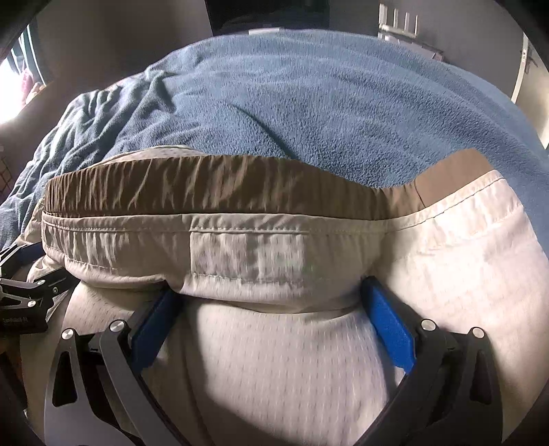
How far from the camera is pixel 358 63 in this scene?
19.2 cm

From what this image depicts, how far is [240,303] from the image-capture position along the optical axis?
9.6 centimetres

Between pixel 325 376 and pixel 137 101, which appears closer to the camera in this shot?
pixel 325 376

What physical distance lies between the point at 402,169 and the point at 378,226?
0.069m

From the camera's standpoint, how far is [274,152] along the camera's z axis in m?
0.163

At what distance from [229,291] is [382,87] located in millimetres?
238

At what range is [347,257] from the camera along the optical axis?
0.331ft

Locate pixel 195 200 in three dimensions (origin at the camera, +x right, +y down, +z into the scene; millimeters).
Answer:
(-35, -10, 89)

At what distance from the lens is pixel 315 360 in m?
0.081

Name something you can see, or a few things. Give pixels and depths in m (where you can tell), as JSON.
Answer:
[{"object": "blue blanket", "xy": [326, 109], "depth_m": 0.186}, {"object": "white rack", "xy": [395, 26]}, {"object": "shorts", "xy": [274, 247], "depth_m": 0.088}]

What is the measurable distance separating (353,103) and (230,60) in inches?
9.80

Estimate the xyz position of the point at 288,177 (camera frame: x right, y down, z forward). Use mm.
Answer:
(6, -20, 92)

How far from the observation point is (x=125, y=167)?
8.5 cm

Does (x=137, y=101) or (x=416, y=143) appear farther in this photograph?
(x=137, y=101)

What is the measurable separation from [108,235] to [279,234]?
86 millimetres

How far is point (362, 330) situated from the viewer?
9.2 centimetres

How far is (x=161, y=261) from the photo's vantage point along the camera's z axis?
0.091 m

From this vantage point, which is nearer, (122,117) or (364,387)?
(364,387)
